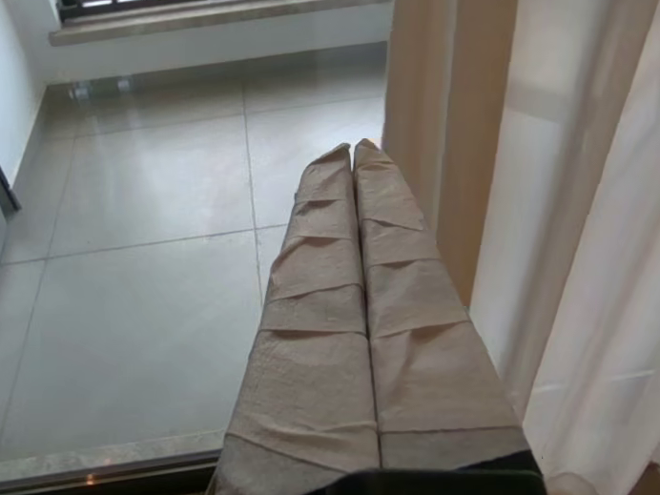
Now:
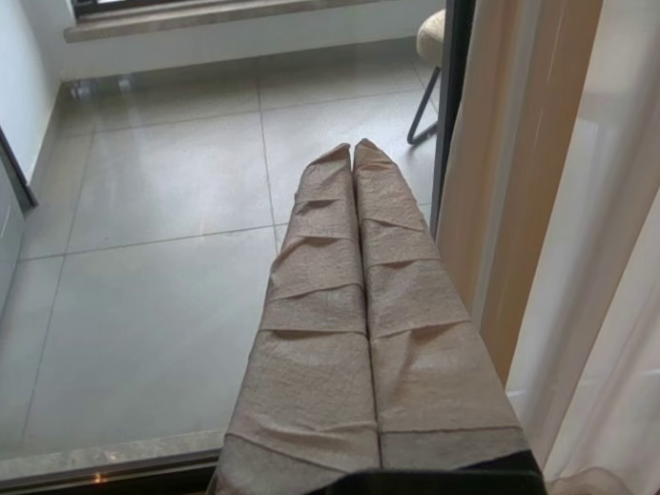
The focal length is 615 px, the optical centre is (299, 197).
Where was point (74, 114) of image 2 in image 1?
[60, 118]
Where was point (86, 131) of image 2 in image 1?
[72, 134]
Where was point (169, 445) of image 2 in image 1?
[143, 450]
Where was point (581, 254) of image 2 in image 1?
[524, 261]
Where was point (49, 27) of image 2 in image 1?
[33, 30]
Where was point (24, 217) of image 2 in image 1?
[6, 221]
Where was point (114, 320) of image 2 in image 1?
[94, 324]
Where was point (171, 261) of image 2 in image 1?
[151, 265]
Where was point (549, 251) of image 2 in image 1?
[492, 258]
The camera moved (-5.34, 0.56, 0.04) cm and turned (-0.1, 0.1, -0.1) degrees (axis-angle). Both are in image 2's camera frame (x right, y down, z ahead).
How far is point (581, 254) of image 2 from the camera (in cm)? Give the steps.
Match in image 1: (524, 261)
Lens distortion: small
Without the rotation = (524, 261) rotated by (0.1, -0.1, 0.1) degrees = (523, 260)
Shift in x = 523 - 581 = -58 px
Pixels from centre = 523 - 299 = 224 px
Depth = (focal length * move right - pixels from centre * move ahead) / shift = (615 * (-5.34) - 224 * 0.04) / (-58) = (-3284.1 - 8.96) / (-58) = -3293.06 / (-58) = 56.8 cm
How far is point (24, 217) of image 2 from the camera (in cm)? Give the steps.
Match in image 1: (6, 221)
Lens distortion: small
Without the rotation = (6, 221) rotated by (0.1, -0.1, 0.1) degrees = (5, 219)
Shift in x = 5 - 24 = -19 px
Pixels from centre = 5 - 299 = -294 px
Depth = (focal length * move right - pixels from centre * move ahead) / shift = (615 * (-5.34) - (-294) * 0.04) / (-19) = (-3284.1 - (-11.76)) / (-19) = -3272.34 / (-19) = 172.2 cm
